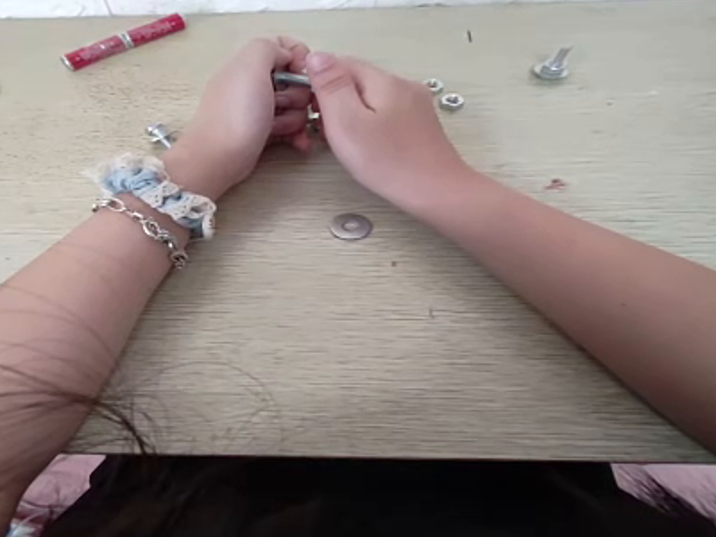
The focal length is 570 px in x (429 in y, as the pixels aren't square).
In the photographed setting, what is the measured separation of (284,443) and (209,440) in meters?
0.034

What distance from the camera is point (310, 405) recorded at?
0.861ft

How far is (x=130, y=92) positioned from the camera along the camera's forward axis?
1.190ft

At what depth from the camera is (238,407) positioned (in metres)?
0.258

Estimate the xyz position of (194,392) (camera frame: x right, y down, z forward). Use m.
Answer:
(-0.078, 0.077, 0.260)

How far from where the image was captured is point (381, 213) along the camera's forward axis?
0.327 metres

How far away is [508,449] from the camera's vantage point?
0.264m

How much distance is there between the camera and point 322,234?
1.026ft

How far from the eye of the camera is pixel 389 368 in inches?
10.88

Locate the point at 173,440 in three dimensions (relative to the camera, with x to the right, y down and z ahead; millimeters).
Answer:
(-83, 102, 246)

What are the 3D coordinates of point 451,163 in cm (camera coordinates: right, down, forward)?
(4.3, -6.6, 28.6)

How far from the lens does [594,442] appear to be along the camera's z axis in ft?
0.883

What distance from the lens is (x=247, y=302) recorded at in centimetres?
28.7

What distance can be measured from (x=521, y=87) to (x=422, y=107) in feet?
0.434
